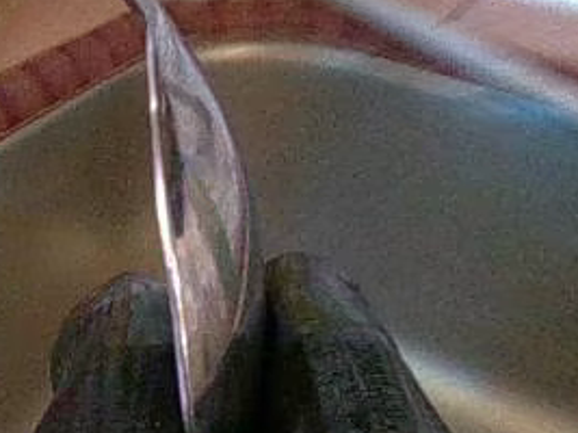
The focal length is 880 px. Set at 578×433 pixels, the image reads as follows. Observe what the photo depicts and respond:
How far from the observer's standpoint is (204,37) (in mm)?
343

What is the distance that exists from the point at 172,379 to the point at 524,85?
0.28 m

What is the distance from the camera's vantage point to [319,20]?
1.173 ft

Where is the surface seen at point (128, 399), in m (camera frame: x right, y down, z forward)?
(-0.013, 0.014, 0.067)

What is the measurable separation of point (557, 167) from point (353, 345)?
275 millimetres

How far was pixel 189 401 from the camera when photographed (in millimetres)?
69

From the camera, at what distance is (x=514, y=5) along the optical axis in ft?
1.30

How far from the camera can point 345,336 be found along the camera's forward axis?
7.6cm

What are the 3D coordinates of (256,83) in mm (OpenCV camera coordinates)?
(-14, -53, 351)

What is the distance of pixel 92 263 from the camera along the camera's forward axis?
33.5cm

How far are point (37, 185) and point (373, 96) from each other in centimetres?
13.6

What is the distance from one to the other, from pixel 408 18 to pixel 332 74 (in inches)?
1.40

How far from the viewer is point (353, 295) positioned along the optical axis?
8.9 cm

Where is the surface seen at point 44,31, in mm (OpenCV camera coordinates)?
(-88, -67, 308)

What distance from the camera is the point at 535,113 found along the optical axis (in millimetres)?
330

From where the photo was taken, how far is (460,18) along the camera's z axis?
377 mm
